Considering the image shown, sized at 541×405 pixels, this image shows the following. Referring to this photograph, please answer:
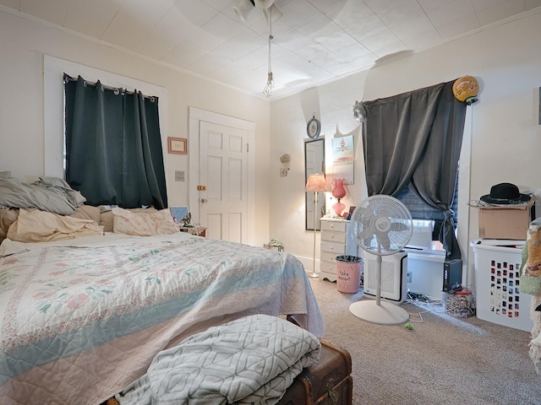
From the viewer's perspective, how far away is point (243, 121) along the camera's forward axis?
13.7 feet

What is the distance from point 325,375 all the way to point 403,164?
265 cm

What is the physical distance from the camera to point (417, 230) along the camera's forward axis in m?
2.94

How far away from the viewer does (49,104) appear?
259 centimetres

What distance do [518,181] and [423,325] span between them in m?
1.51

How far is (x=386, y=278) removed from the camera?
2.82 m

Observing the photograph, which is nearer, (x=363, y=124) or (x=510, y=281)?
(x=510, y=281)

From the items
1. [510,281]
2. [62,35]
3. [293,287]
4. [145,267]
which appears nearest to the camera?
[145,267]

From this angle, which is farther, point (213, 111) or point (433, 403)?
point (213, 111)

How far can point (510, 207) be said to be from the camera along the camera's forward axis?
7.35 ft

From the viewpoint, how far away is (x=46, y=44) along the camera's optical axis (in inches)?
101

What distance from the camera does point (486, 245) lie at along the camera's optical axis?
232 cm

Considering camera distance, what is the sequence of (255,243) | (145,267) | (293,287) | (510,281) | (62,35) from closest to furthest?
(145,267) < (293,287) < (510,281) < (62,35) < (255,243)

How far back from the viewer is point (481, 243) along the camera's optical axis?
7.80 ft

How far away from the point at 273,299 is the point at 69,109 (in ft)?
8.80

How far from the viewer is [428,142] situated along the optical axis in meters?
2.90

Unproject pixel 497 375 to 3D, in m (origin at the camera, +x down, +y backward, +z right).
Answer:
(1.02, -1.63, 1.33)

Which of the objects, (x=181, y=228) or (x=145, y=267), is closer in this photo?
(x=145, y=267)

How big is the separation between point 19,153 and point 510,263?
4.25 meters

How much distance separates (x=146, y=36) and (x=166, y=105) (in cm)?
78

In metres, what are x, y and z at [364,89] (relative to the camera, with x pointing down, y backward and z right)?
(-1.41, -3.45, 1.17)

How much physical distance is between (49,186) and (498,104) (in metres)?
4.09

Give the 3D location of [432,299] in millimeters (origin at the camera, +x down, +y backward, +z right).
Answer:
(983, -2824, 1645)
